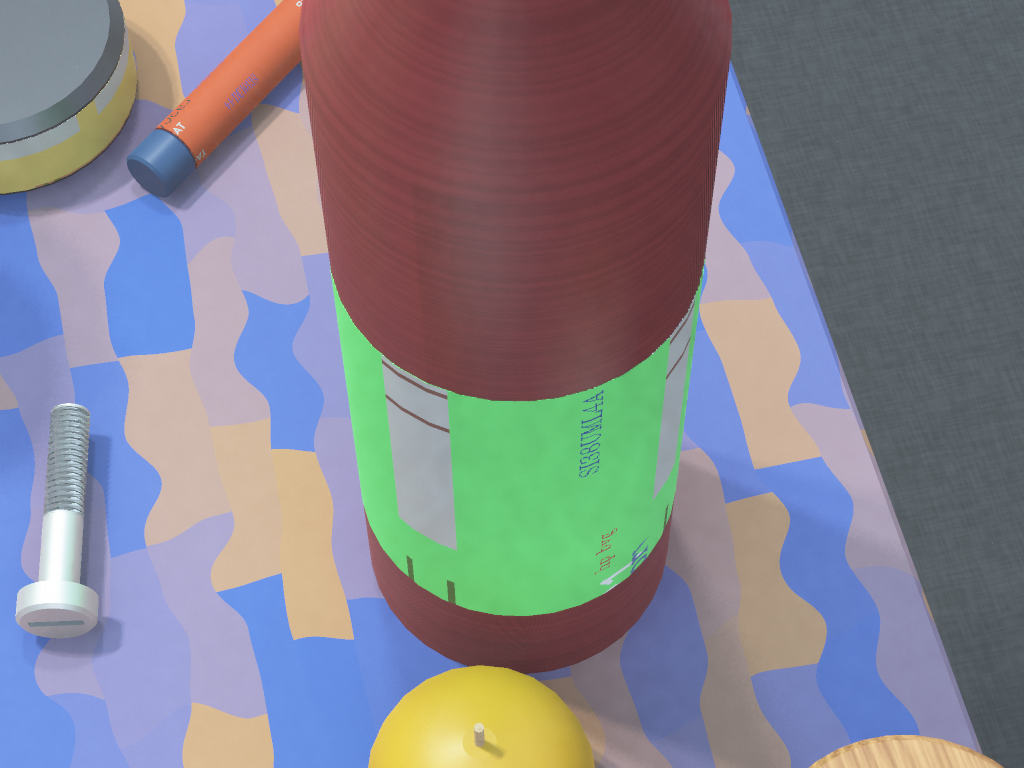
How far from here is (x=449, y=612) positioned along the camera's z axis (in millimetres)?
594

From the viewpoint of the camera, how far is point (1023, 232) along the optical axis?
5.493 ft

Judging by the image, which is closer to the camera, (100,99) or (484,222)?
(484,222)

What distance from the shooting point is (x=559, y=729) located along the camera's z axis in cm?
56.0

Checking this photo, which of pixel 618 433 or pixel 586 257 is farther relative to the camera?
pixel 618 433

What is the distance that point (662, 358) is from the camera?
19.68 inches

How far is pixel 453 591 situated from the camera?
580mm

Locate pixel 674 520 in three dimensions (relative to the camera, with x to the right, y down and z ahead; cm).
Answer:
(4.8, 4.0, 64.4)

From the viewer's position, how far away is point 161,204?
0.70m

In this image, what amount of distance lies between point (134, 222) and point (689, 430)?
191 mm

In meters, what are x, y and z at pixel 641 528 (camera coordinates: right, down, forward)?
(0.034, 0.038, 0.572)

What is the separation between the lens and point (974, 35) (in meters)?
1.77

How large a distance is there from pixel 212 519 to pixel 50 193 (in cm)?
13.3

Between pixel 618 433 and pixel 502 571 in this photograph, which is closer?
pixel 618 433

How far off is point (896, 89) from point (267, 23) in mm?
1104

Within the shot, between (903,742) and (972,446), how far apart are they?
3.652ft

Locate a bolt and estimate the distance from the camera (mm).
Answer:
(62,536), 624 mm

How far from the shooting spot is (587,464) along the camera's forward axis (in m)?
0.52
